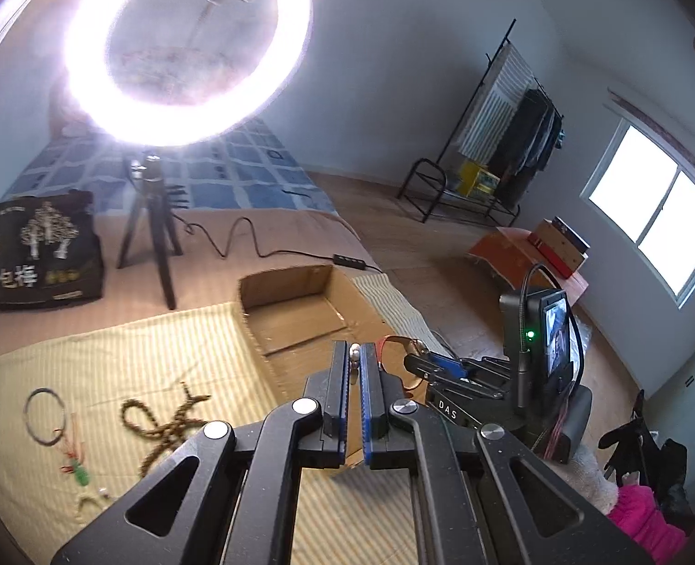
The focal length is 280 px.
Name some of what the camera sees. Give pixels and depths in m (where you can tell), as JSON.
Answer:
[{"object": "yellow striped cloth", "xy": [121, 356], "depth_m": 0.252}, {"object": "watch", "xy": [400, 345], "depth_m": 0.301}, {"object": "tripod", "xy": [153, 227], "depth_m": 0.292}, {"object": "box", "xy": [301, 310], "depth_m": 0.421}, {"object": "black bag", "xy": [38, 250]}, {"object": "dark bangle", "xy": [45, 416]}]

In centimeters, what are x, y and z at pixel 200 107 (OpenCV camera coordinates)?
(-15.8, -18.6, 23.1)

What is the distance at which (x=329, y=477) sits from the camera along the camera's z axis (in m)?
0.261

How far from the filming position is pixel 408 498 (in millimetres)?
265

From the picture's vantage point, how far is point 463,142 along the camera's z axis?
5.443 feet

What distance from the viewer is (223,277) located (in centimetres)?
42.2

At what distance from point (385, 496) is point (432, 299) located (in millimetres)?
1042

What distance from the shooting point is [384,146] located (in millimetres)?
1924

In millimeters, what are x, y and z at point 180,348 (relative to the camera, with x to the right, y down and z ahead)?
(-207, 82, 301)

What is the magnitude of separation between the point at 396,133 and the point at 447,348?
1.604m

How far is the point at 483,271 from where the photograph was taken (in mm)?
1663

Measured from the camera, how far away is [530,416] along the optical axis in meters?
0.133

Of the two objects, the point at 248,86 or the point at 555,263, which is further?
the point at 555,263

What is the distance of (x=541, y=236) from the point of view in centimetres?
154.5

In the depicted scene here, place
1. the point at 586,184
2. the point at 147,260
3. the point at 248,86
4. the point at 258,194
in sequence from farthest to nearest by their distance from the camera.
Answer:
the point at 586,184
the point at 258,194
the point at 147,260
the point at 248,86

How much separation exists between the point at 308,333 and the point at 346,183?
168.8cm

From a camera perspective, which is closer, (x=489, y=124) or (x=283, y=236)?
(x=283, y=236)

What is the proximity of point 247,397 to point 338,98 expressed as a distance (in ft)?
5.782
